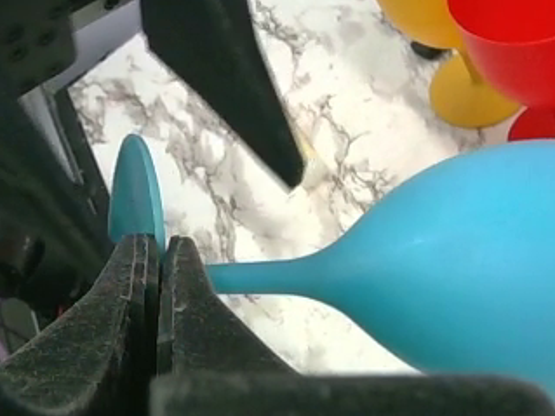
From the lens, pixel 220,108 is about 199 mm away.
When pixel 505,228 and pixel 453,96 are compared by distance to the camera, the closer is pixel 505,228.
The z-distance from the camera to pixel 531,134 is 499 mm.
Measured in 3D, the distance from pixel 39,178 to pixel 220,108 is 64 mm.
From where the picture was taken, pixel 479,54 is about 372 mm away.
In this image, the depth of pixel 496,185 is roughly 185 mm.
